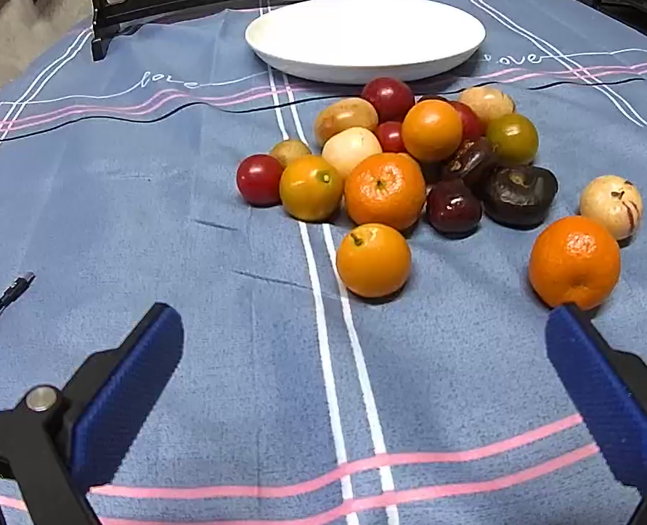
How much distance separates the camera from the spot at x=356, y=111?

28.6 cm.

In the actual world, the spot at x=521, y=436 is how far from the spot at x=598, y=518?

~4.6 cm

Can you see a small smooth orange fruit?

Yes.

